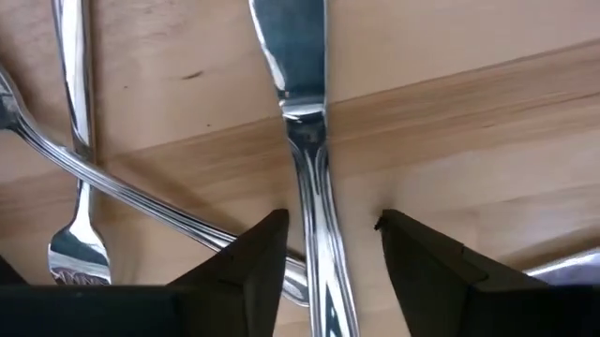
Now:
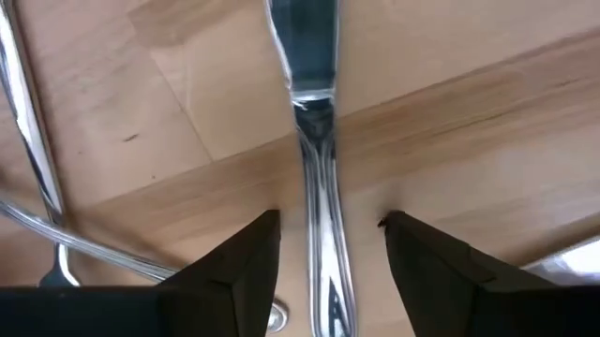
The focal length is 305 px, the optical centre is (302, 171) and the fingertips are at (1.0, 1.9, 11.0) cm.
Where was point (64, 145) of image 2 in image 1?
[109, 76]
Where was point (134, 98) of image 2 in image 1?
[211, 27]
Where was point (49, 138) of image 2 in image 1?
[94, 63]
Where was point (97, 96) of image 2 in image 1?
[162, 20]
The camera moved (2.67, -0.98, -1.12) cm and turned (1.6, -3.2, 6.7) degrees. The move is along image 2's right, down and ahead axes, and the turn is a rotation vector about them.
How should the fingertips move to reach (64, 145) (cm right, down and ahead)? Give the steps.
Match in image 1: (109, 76)
Lens distortion: small
With the camera's turn undone = (109, 76) rotated by (-1.6, 3.2, -6.7) degrees = (125, 109)
Disparity in x = 125 - 64 = 61 px
Pixels from centre = 125 - 302 = -177 px
Depth = (focal length * move right - pixels from centre * move ahead) / disparity = (305 * 2.67 - (-177) * (-1.12)) / 61 = (814.35 - 198.24) / 61 = 616.11 / 61 = 10.1 cm
Right of the camera = (x - centre x) * depth / focal length = (64 - 302) * 10.1 / 305 = -7.9 cm
Down from the camera = (y - centre y) * depth / focal length = (145 - 171) * 10.1 / 305 = -0.9 cm
Offset = (right, down, depth) - fingertips = (-7.9, -0.9, 10.1) - (1.0, 1.9, 11.0) = (-8.9, -2.8, -0.9) cm
Between the fingers? no
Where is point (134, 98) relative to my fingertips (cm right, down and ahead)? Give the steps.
Match in image 1: (211, 27)
Lens distortion: small
With the camera's turn undone = (211, 27) rotated by (-1.6, 3.2, -6.7) degrees = (215, 50)
Disparity in x = 215 - 134 = 81 px
Pixels from centre = 215 - 302 = -87 px
Depth = (focal length * move right - pixels from centre * move ahead) / disparity = (305 * 2.67 - (-87) * (-1.12)) / 81 = (814.35 - 97.44) / 81 = 716.91 / 81 = 8.9 cm
Right of the camera = (x - centre x) * depth / focal length = (134 - 302) * 8.9 / 305 = -4.9 cm
Down from the camera = (y - centre y) * depth / focal length = (98 - 171) * 8.9 / 305 = -2.1 cm
Offset = (right, down, depth) - fingertips = (-4.9, -2.1, 8.9) - (1.0, 1.9, 11.0) = (-5.9, -4.0, -2.1) cm
Between the fingers? no
